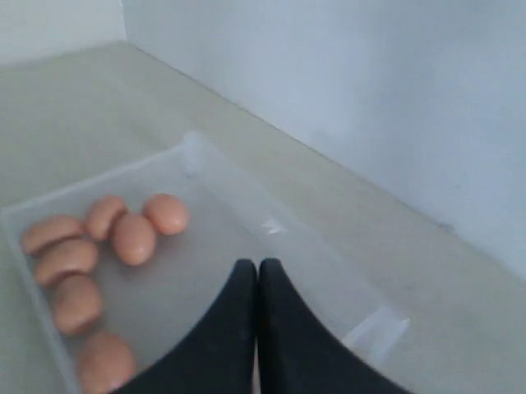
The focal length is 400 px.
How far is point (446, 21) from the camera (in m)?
0.43
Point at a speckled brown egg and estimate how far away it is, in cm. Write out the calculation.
Position in the image: (77, 300)
Endpoints: (78, 275), (78, 334)
Span in the image = 334 - 275 = 59 px
Physical span ≈ 5.4 cm
Distance = focal length * physical span / span in the image = 400 * 5.4 / 59 = 36.6 cm
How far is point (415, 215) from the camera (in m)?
0.57
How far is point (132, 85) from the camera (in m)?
0.79
